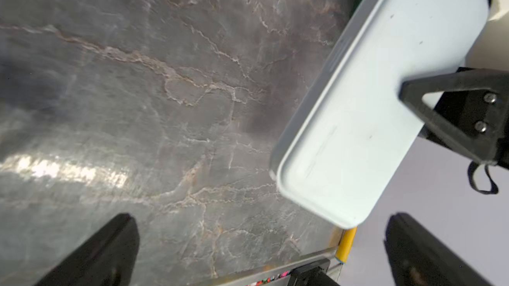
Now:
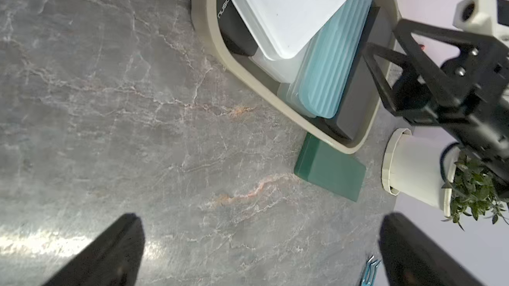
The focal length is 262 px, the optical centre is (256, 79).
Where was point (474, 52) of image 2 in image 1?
moved
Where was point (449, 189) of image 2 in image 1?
hidden
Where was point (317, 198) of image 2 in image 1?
hidden
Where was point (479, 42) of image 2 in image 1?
moved
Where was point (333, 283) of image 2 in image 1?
hidden
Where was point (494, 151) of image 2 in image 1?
moved
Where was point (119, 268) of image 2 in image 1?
on the gripper
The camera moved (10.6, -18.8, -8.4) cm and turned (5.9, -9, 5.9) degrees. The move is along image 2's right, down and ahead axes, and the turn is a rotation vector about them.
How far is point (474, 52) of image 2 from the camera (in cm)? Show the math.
Match in image 1: it moved, so can't triangulate
Estimated depth: about 21.7 cm
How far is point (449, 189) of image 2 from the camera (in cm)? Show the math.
Match in image 1: hidden, so can't triangulate
Estimated depth: about 53.6 cm
